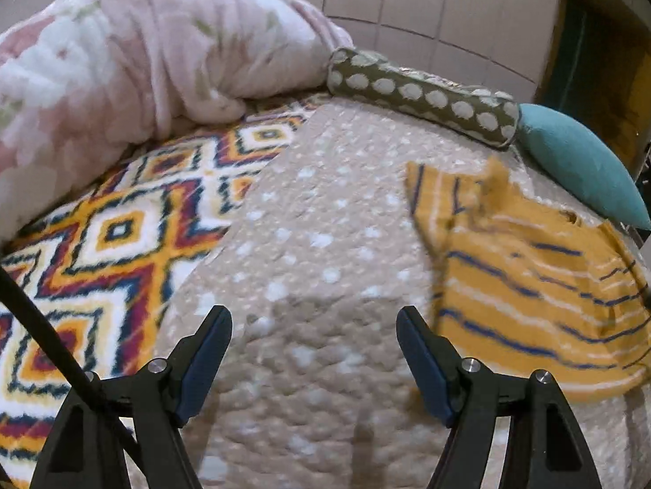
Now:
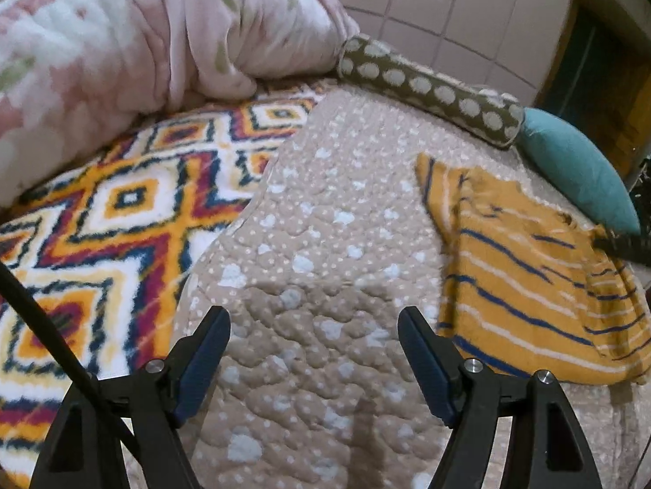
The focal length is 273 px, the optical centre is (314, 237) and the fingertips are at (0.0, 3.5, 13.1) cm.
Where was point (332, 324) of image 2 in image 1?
[305, 350]
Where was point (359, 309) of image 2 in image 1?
[333, 334]
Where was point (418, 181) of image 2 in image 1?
[405, 194]
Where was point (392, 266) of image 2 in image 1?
[372, 287]
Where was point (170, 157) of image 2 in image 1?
[155, 188]
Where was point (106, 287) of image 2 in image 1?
[97, 316]
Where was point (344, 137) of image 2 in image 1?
[329, 154]
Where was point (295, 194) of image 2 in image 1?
[273, 219]
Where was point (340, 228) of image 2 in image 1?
[317, 251]
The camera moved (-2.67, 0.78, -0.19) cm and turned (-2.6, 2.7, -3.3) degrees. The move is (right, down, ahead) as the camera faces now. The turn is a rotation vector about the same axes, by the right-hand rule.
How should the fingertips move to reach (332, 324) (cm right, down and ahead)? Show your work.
In image 1: (305, 350)
Lens distortion: small
Corrected for the turn = (305, 350) rotated by (2.6, -2.7, 3.3) degrees = (286, 335)
Shift in x = 286 - 332 = -46 px
Pixels from centre = 286 - 314 = -28 px
Depth = (focal length * move right - pixels from centre * move ahead) / shift = (273 * (-2.67) - (-28) * (-0.19)) / (-46) = (-728.91 - 5.32) / (-46) = -734.23 / (-46) = 16.0 cm
Right of the camera ≈ 1.1 cm
Down from the camera ≈ 5.3 cm
From the fingertips = (right, down, depth) - fingertips = (1.1, 5.3, 16.0) - (0.0, 3.5, 13.1) = (1.1, 1.8, 2.9) cm
Between the fingers? no
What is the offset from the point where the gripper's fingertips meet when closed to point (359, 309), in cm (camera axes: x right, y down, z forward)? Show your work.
In image 1: (333, 334)
Lens distortion: small
Corrected for the turn = (333, 334) rotated by (2.6, -2.7, 3.3) degrees = (315, 321)
Shift in x = 315 - 359 = -44 px
Pixels from centre = 315 - 314 = 1 px
Depth = (focal length * move right - pixels from centre * move ahead) / shift = (273 * (-2.67) - 1 * (-0.19)) / (-44) = (-728.91 - (-0.19)) / (-44) = -728.72 / (-44) = 16.6 cm
Right of the camera = (x - centre x) * depth / focal length = (359 - 314) * 16.6 / 273 = 2.7 cm
Down from the camera = (y - centre y) * depth / focal length = (309 - 237) * 16.6 / 273 = 4.4 cm
From the fingertips = (right, down, depth) - fingertips = (2.7, 4.4, 16.6) - (0.0, 3.5, 13.1) = (2.7, 0.9, 3.5) cm
Between the fingers? no
